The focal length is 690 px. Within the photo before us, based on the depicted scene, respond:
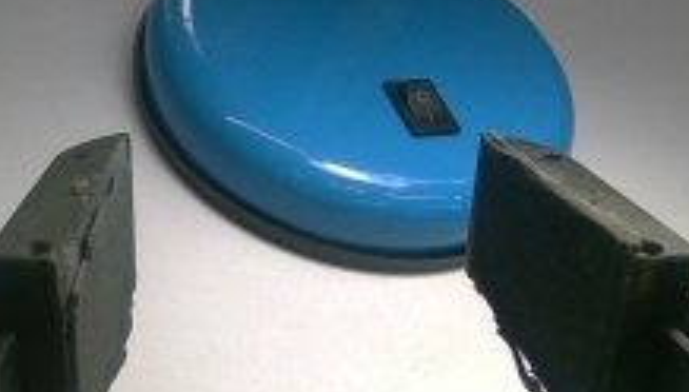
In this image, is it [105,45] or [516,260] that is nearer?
[516,260]

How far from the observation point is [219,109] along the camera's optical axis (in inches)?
7.12

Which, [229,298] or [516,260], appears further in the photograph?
[229,298]

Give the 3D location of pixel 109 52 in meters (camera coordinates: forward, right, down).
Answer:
(0.213, -0.076, -0.047)

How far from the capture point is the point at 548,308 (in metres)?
0.087

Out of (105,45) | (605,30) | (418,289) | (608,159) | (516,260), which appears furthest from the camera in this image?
(605,30)

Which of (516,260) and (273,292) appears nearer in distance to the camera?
(516,260)

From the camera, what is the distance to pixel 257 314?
0.171 m

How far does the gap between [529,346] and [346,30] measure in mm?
144

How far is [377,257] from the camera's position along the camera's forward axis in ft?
0.630

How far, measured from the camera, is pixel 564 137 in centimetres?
21.6

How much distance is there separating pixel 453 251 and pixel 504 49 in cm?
7.5

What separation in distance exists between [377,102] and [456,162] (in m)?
0.027

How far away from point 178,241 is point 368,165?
0.175 ft

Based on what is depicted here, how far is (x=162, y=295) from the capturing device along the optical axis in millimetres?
166

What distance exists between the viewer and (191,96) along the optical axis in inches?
7.19

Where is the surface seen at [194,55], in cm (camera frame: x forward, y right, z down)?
(18.9, -4.2, -4.0)

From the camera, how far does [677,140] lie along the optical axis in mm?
275

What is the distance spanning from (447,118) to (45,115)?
11.5 centimetres

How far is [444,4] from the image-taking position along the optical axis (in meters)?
0.237

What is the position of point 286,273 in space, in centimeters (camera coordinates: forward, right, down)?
(18.1, -1.6, 2.0)

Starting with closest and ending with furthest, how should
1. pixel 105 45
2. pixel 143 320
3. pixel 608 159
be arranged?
pixel 143 320, pixel 105 45, pixel 608 159
